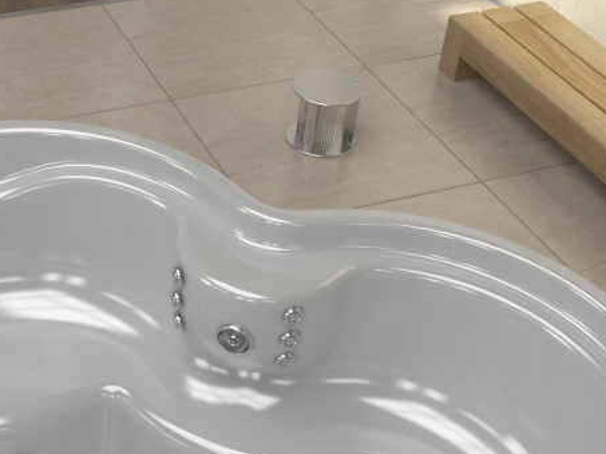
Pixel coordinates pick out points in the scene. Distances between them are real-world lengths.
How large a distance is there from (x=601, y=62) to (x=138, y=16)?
3.64ft

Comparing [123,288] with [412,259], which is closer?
[412,259]

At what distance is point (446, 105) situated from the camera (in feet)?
9.13

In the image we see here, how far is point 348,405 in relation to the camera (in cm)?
250

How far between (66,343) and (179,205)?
423mm

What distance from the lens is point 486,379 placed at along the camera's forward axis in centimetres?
243

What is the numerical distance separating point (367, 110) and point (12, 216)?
832 millimetres

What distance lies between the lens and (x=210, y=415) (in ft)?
8.04

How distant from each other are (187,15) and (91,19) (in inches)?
9.7

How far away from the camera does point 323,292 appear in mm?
2299

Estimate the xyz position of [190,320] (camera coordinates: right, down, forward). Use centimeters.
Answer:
(-22, 19, 236)

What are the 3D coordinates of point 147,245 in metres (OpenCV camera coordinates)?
(-0.33, 0.04, 2.54)

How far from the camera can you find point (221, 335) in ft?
7.64

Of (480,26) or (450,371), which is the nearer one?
(450,371)

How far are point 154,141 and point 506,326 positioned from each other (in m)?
0.81

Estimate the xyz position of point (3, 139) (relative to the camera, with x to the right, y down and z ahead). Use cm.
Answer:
(-64, -19, 249)

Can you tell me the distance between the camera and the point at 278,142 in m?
2.59

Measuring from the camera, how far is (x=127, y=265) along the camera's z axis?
2.60 meters

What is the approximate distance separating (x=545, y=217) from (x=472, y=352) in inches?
12.2

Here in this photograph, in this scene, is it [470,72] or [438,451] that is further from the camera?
[470,72]

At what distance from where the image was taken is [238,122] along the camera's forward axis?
8.64 feet

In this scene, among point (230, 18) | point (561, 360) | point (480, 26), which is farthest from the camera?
point (230, 18)

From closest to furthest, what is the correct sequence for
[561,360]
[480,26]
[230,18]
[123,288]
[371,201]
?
[561,360] < [371,201] < [123,288] < [480,26] < [230,18]
